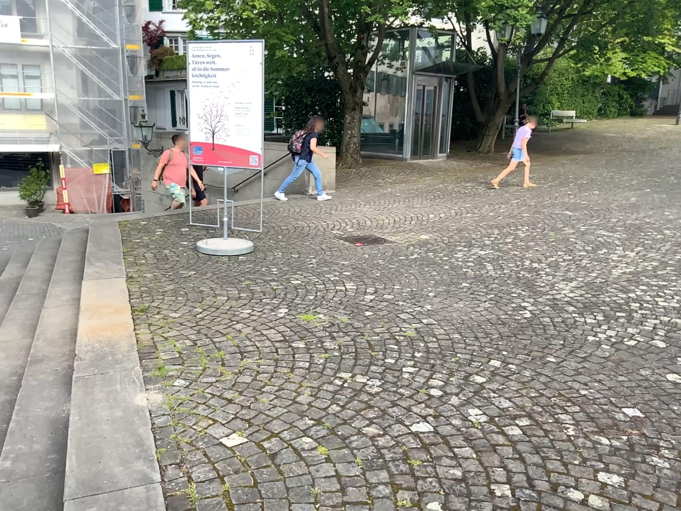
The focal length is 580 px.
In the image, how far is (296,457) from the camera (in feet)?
8.46

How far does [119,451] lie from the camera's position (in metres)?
2.53

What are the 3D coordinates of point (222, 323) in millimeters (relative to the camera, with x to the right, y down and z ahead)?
(-862, 499, 4238)

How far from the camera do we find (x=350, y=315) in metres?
4.54

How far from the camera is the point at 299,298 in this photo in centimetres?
489

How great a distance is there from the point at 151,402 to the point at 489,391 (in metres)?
1.85

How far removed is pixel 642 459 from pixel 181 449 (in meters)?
2.08

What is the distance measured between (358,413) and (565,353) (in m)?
1.68

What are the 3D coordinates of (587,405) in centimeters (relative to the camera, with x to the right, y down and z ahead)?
(134, 81, 316)

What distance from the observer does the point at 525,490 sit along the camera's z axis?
2381 millimetres

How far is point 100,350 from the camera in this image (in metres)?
3.61

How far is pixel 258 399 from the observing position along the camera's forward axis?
10.1 feet

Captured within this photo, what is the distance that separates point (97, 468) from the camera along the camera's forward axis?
94.4 inches

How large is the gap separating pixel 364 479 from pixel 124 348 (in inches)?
77.7

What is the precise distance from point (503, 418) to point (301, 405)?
104 centimetres

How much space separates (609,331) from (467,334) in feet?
3.42

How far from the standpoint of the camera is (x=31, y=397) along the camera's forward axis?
3.32 meters

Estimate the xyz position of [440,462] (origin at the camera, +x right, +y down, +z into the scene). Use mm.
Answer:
(442, 914, 2562)
